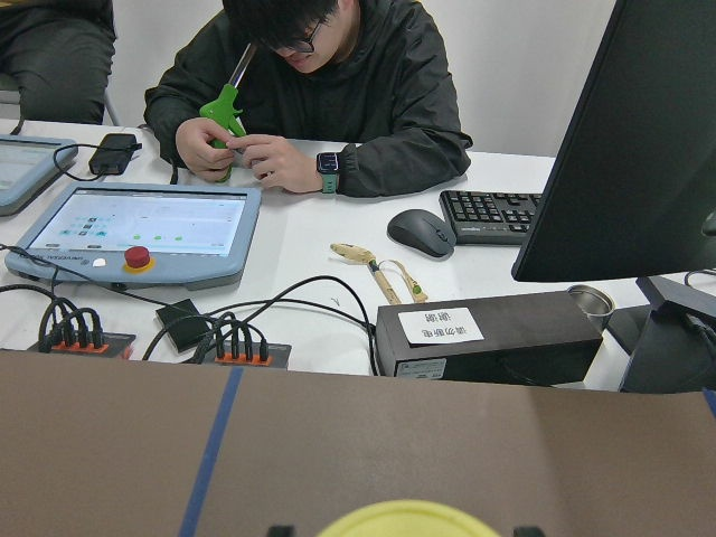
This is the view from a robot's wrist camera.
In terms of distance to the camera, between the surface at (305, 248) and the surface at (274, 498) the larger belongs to the surface at (305, 248).
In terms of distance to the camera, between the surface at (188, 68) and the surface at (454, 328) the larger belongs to the surface at (188, 68).
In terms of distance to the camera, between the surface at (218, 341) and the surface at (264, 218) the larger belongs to the surface at (264, 218).
